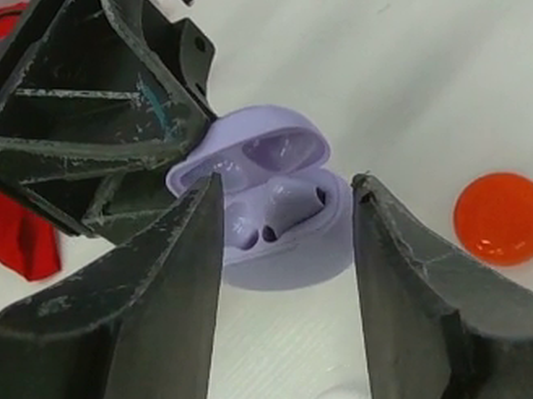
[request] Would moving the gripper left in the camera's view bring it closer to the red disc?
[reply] no
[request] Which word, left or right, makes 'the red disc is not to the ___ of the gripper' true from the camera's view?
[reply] left
